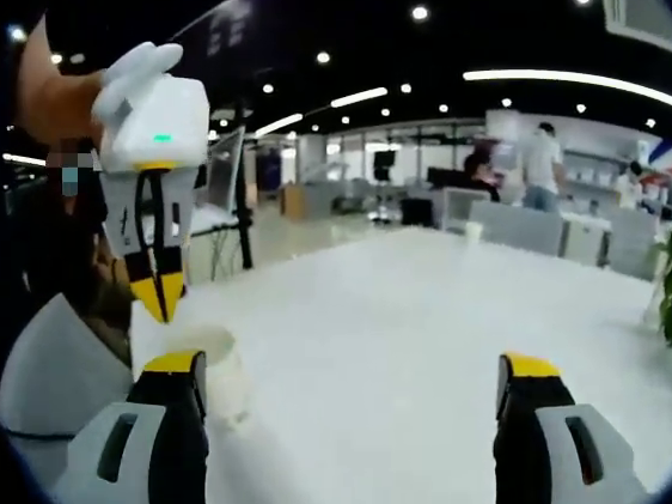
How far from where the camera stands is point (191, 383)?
0.248 feet

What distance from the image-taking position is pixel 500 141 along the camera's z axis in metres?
2.290

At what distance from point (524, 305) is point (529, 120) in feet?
16.327

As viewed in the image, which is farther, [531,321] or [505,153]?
[505,153]

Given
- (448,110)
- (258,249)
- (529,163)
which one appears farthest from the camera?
(448,110)

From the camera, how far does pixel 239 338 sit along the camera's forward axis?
0.393 metres

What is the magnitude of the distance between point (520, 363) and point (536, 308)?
19.73 inches

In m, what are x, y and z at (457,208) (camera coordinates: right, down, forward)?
(1.092, -0.385, 2.075)

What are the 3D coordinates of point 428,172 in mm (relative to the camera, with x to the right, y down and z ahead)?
(1962, -1675, 4943)

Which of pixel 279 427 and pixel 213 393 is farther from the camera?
pixel 279 427

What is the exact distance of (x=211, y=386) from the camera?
18.2cm

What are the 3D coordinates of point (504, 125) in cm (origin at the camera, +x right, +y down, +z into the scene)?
(324.8, -245.7, 366.5)

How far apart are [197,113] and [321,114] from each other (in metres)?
6.296

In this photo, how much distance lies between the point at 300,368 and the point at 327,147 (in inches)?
237.07

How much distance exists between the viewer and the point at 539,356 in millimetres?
284

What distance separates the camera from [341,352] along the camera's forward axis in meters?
0.364

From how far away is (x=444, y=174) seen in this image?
15.419 feet

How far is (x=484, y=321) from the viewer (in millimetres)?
409

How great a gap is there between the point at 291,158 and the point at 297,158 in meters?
0.152

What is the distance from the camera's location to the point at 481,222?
0.986m

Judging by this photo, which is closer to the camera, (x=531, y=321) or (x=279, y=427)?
(x=279, y=427)

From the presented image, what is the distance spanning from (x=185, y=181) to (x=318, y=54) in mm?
3345

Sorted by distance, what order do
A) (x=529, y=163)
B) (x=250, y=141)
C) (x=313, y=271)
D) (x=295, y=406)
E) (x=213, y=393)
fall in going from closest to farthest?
1. (x=213, y=393)
2. (x=295, y=406)
3. (x=313, y=271)
4. (x=529, y=163)
5. (x=250, y=141)
